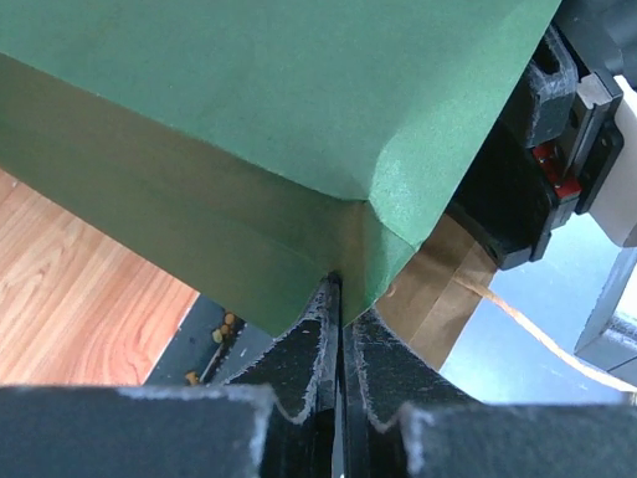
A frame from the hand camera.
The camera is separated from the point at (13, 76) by 159 mm.
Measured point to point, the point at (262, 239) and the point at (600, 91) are 95 mm apart.
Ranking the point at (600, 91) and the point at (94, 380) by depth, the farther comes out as the point at (94, 380).
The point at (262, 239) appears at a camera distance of 139 mm.
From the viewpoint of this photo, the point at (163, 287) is 327 mm away.
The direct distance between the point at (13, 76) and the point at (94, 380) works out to 197 mm.
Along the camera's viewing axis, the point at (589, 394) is 519 mm out.
